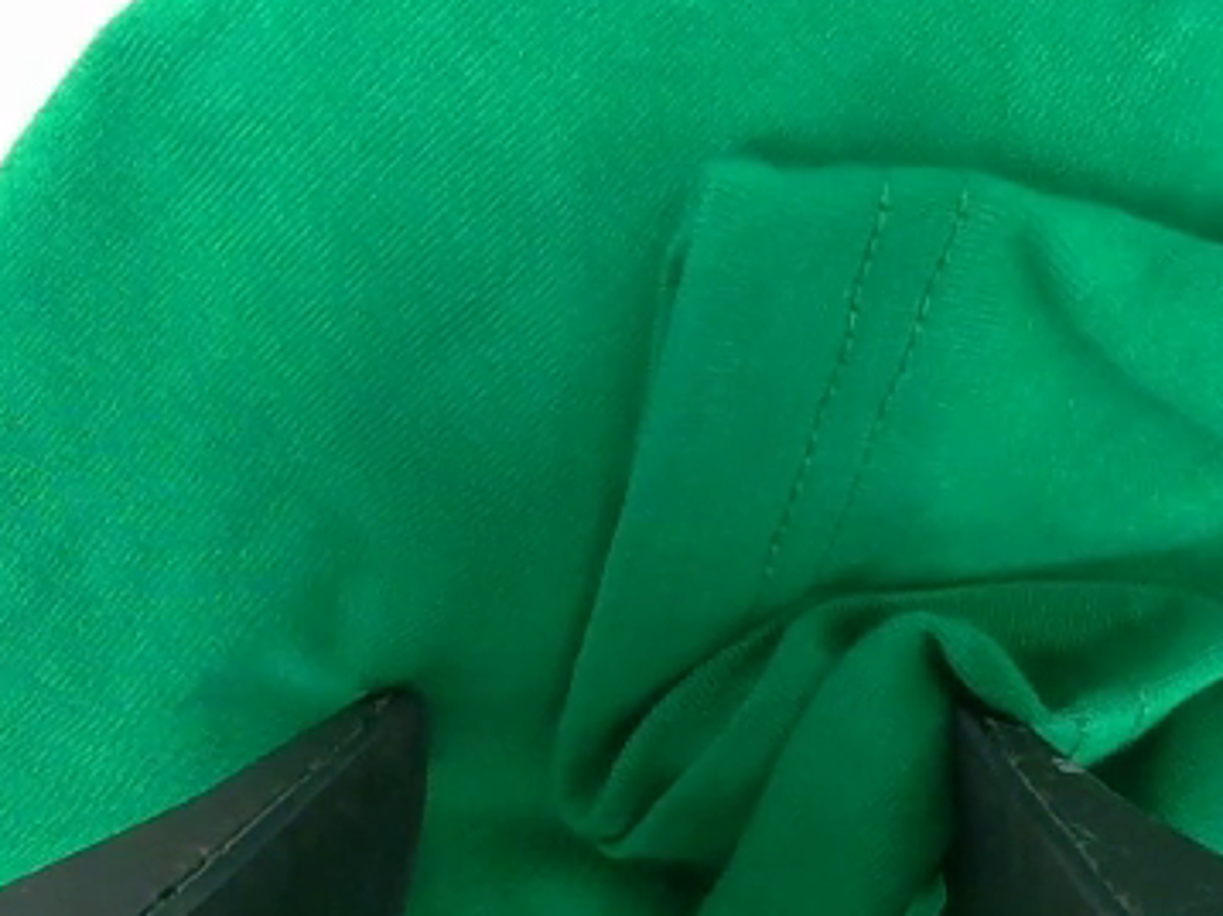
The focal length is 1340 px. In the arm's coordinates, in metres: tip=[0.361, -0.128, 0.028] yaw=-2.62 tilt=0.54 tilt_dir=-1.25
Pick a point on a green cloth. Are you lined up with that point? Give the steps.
Green cloth: at (729, 244)
Where the gripper would land: (670, 723)
Gap right in the picture ≈ 0.006 m
Gap up in the picture ≈ 0.053 m
Picture right, in the arm's axes = (cos(yaw), sin(yaw)) = (cos(-2.62), sin(-2.62)) = (-0.867, -0.498)
Picture up, in the arm's axes = (-sin(yaw), cos(yaw)) = (0.498, -0.867)
Move = gap right · picture right + gap up · picture up = 0.006 · (-0.867, -0.498) + 0.053 · (0.498, -0.867) = (0.021, -0.049) m
New position = tip + move = (0.361, -0.128) + (0.021, -0.049) = (0.382, -0.177) m
Distance to move = √(0.021² + (-0.049)²) = 0.053 m
Lined up (within 0.02 m)? 0.053 ≥ 0.02, so no
